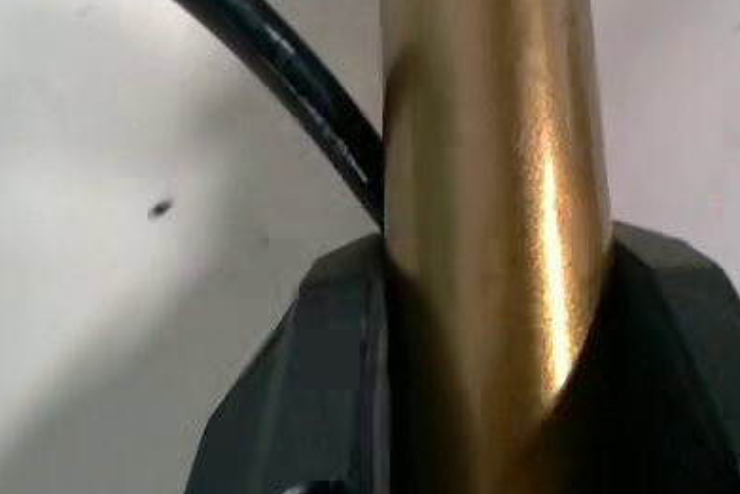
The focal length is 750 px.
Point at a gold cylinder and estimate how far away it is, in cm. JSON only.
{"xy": [498, 201], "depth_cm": 7.6}
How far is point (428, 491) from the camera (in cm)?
7.1
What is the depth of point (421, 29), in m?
0.09
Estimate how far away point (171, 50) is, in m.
0.12
